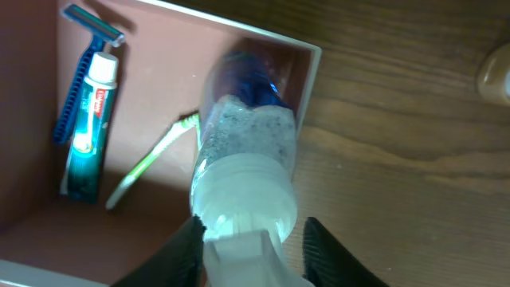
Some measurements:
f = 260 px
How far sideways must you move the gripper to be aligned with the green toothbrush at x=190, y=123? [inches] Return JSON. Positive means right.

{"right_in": -2.1}

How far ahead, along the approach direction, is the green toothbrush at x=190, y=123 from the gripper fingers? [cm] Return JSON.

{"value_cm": 12.8}

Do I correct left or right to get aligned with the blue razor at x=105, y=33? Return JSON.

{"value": "left"}

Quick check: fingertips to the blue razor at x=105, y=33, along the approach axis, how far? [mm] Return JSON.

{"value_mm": 122}

